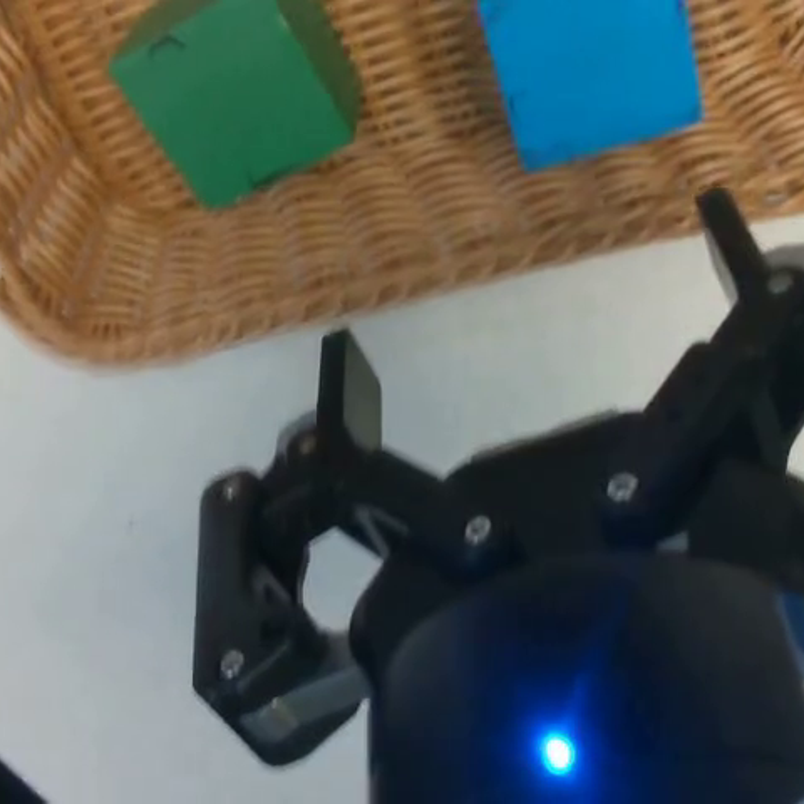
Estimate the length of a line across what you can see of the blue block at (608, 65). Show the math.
Real span ~ 3.5 cm
Opposite edges: (499, 86), (693, 50)
Apparent span = sqrt((693 - 499)**2 + (86 - 50)**2) = 197 px
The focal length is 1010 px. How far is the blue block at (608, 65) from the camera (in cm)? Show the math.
Depth = focal length * real span / apparent span = 1010 * 3.5 / 197 = 17.9 cm
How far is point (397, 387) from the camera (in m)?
0.418
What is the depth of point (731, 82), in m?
0.317
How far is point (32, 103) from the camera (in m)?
0.328
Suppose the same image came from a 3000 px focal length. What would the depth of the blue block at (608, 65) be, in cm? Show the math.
Depth = focal length * real span / apparent span = 3000 * 3.5 / 197 = 53.3 cm
